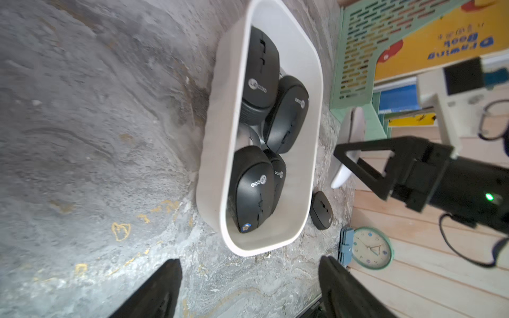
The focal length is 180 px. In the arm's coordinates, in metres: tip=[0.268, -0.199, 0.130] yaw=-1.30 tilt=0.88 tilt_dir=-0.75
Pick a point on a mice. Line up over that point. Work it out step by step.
Mice: pixel (251, 180)
Spot straight below the gripper: (165, 213)
Offset right in the image ≈ 0.062 m
Offset up in the image ≈ 0.029 m
Image right, in the arm's axes = (cos(yaw), sin(yaw)) = (cos(-1.30), sin(-1.30)) = (0.267, -0.964)
Image up, in the arm's axes = (-sin(yaw), cos(yaw)) = (0.964, 0.267)
Move = offset right · image right + offset up · image up = 0.062 · (0.267, -0.964) + 0.029 · (0.964, 0.267) = (0.045, -0.052) m
Target = tip + move = (0.268, -0.199) + (0.045, -0.052) = (0.313, -0.251) m
Length of the move = √(0.045² + (-0.052)²) = 0.069 m
Lined up already (within 0.02 m)? 0.069 ≥ 0.02, so no
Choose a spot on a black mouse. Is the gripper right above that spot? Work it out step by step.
Black mouse: pixel (285, 118)
Spot straight below the gripper: (165, 213)
Offset right in the image ≈ 0.126 m
Offset up in the image ≈ 0.096 m
Image right, in the arm's axes = (cos(yaw), sin(yaw)) = (cos(-1.30), sin(-1.30)) = (0.267, -0.964)
Image up, in the arm's axes = (-sin(yaw), cos(yaw)) = (0.964, 0.267)
Move = offset right · image right + offset up · image up = 0.126 · (0.267, -0.964) + 0.096 · (0.964, 0.267) = (0.126, -0.096) m
Target = tip + move = (0.268, -0.199) + (0.126, -0.096) = (0.394, -0.295) m
Length of the move = √(0.126² + (-0.096)²) = 0.158 m
Lined up (within 0.02 m)? 0.158 ≥ 0.02, so no
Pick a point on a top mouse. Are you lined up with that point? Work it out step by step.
Top mouse: pixel (262, 65)
Spot straight below the gripper: (165, 213)
Offset right in the image ≈ 0.074 m
Offset up in the image ≈ 0.137 m
Image right, in the arm's axes = (cos(yaw), sin(yaw)) = (cos(-1.30), sin(-1.30)) = (0.267, -0.964)
Image up, in the arm's axes = (-sin(yaw), cos(yaw)) = (0.964, 0.267)
Move = offset right · image right + offset up · image up = 0.074 · (0.267, -0.964) + 0.137 · (0.964, 0.267) = (0.152, -0.035) m
Target = tip + move = (0.268, -0.199) + (0.152, -0.035) = (0.420, -0.234) m
Length of the move = √(0.152² + (-0.035)²) = 0.156 m
Lined up (within 0.02 m)? 0.156 ≥ 0.02, so no
